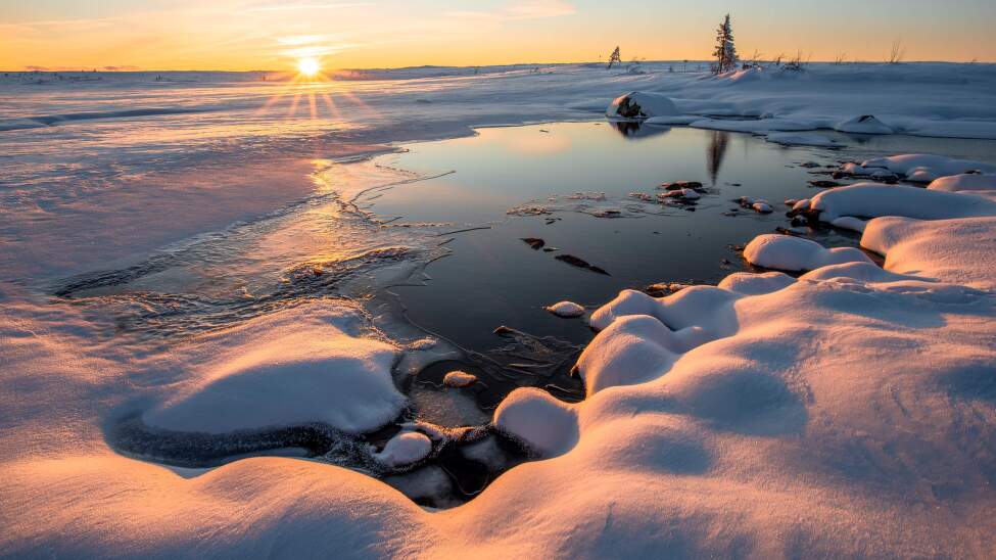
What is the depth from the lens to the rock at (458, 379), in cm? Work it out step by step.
Opposite edges: (442, 379), (478, 379)
Actual size across the line of sight ~ 28.3 cm
Size in the image = 478 - 442 = 36 px
Focal length ~ 480 px
Distance = focal length * actual size / size in the image = 480 * 28.3 / 36 = 377.3 cm
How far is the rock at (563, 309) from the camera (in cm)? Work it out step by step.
Opposite edges: (546, 307), (586, 311)
Actual size across the line of sight ~ 40.2 cm
Size in the image = sqrt((586 - 546)**2 + (311 - 307)**2) = 40 px
Distance = focal length * actual size / size in the image = 480 * 40.2 / 40 = 482.4 cm
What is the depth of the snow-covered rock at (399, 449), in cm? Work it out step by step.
Opposite edges: (377, 462), (429, 437)
Actual size across the line of sight ~ 37.1 cm
Size in the image = sqrt((429 - 377)**2 + (462 - 437)**2) = 58 px
Distance = focal length * actual size / size in the image = 480 * 37.1 / 58 = 307.0 cm
